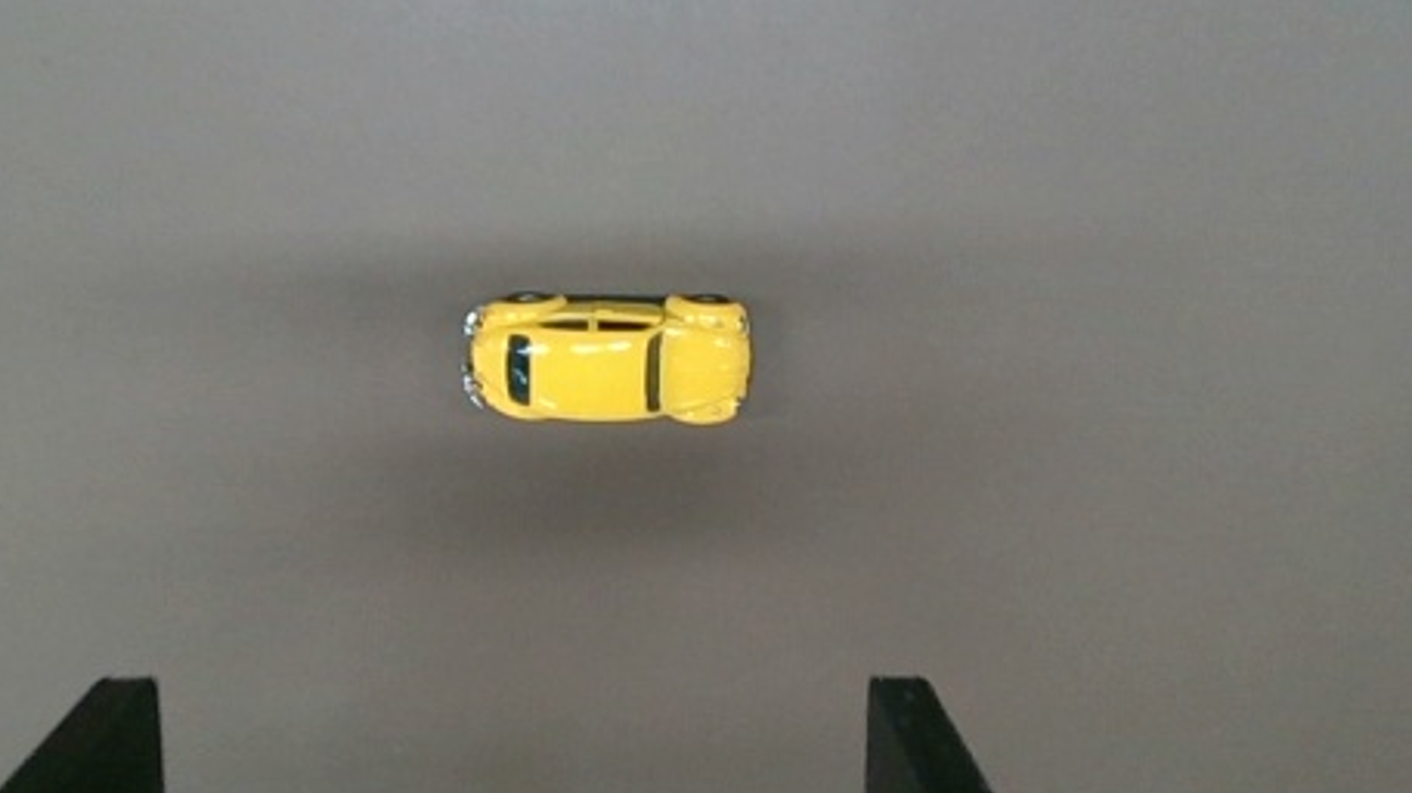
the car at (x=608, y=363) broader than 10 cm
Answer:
no
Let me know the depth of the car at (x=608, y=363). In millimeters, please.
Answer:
439 mm
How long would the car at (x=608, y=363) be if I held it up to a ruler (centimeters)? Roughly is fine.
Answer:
11 cm
